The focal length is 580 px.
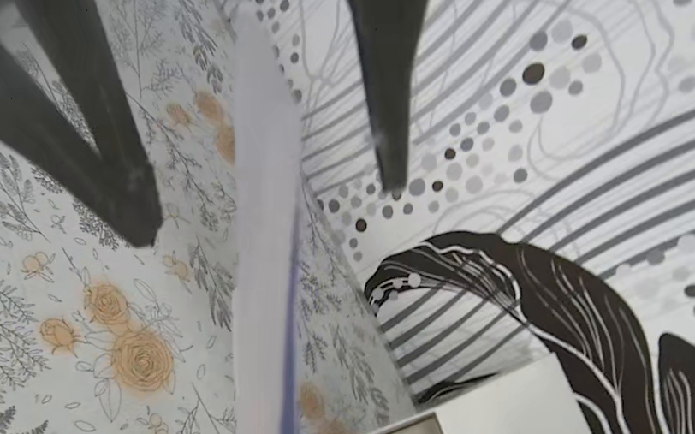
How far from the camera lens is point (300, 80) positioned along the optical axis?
0.60m

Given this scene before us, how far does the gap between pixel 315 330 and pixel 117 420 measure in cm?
19.4

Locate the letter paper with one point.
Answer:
(263, 260)

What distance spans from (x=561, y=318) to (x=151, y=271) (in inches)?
12.94

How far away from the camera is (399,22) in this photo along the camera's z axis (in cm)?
10.5

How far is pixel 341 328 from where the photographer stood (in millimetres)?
506

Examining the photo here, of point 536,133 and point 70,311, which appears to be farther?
point 536,133

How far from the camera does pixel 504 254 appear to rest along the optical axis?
20.01 inches

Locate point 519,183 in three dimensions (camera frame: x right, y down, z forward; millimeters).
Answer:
(136, -21, 496)

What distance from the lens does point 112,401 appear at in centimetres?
33.0

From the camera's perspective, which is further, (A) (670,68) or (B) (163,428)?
(A) (670,68)

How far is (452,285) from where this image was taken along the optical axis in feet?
1.76

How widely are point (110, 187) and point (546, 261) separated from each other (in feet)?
1.35

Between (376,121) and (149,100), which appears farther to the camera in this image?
(149,100)

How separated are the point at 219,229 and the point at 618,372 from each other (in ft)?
1.09

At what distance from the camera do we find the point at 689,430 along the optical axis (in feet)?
1.46

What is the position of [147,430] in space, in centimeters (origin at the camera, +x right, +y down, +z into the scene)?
(-12.6, 12.5, 33.7)

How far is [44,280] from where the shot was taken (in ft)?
1.11
